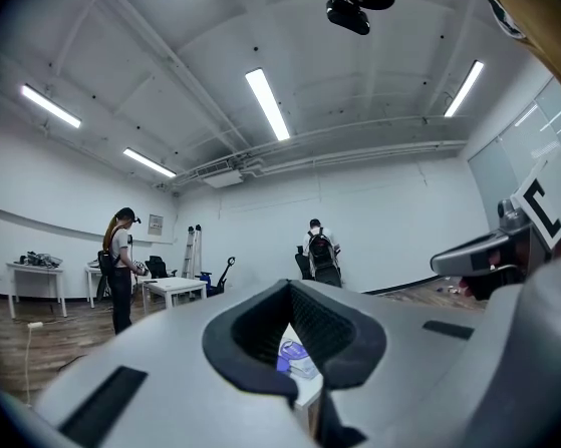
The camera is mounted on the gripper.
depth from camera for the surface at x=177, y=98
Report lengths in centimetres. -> Close to 160.4 cm.
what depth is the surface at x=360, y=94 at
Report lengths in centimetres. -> Maybe 209.4 cm.
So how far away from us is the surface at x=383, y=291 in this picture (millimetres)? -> Looks like 2583 mm.
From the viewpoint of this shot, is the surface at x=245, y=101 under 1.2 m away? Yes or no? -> No
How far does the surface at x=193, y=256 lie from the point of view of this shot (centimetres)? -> The surface at x=193, y=256 sits about 368.9 cm away.
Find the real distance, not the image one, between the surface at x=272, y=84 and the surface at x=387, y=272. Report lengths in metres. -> About 4.087 m, straight-line.
